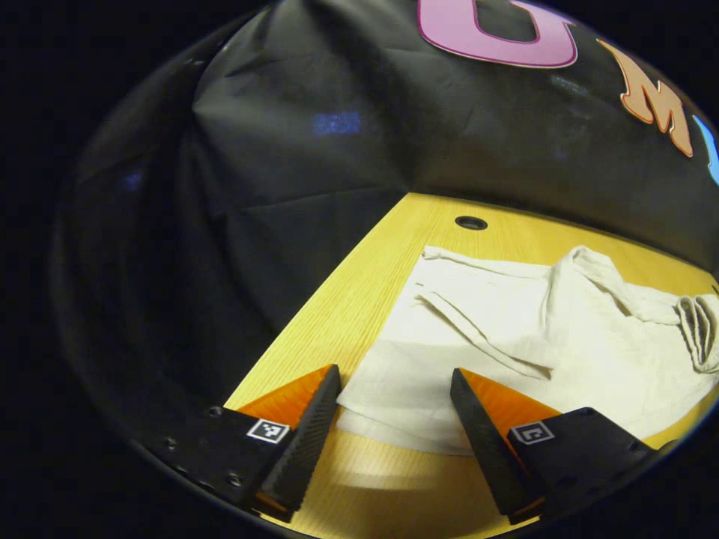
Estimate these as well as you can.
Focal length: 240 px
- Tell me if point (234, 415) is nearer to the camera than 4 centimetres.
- no
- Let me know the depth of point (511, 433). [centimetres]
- 5 centimetres
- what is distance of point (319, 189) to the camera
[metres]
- 0.48 metres
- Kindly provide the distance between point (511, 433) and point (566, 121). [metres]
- 0.50 metres
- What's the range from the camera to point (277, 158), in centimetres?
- 42 centimetres
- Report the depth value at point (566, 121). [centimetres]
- 22 centimetres
